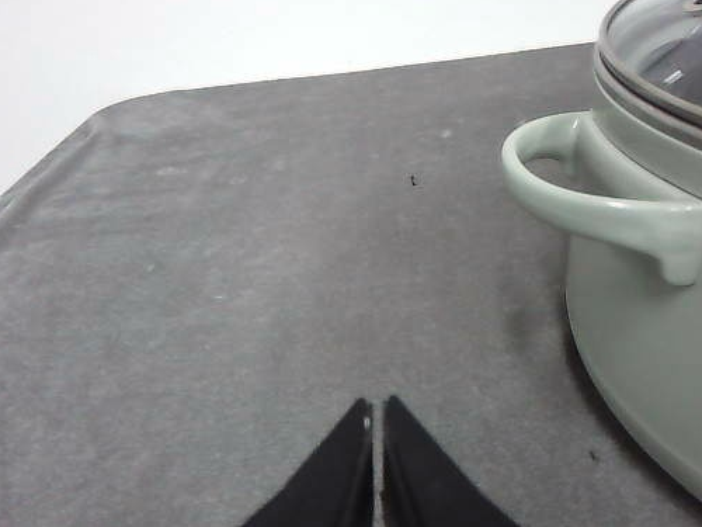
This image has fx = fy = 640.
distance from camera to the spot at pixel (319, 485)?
Roughly 9.2 cm
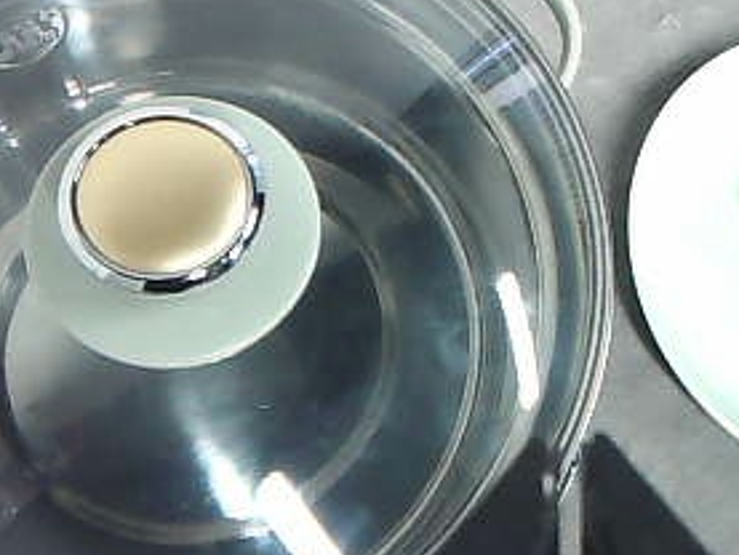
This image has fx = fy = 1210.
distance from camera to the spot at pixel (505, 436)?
Roughly 37.0 cm
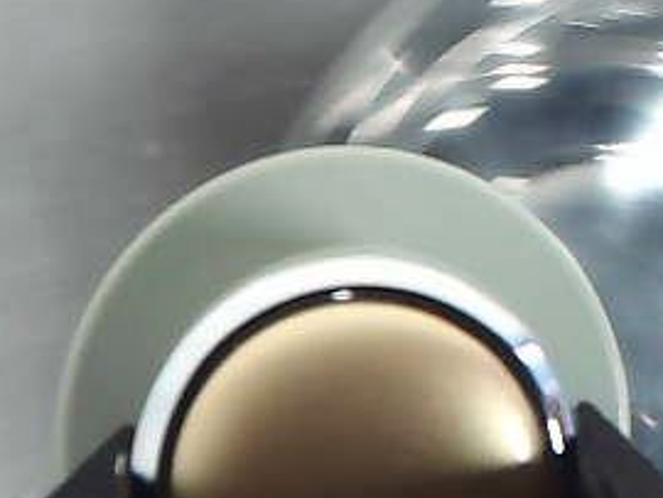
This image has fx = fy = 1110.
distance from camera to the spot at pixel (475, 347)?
Roughly 11.2 cm
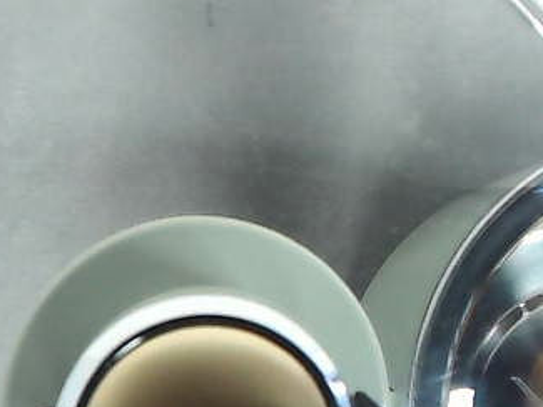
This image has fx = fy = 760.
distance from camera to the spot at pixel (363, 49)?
Roughly 45.3 cm
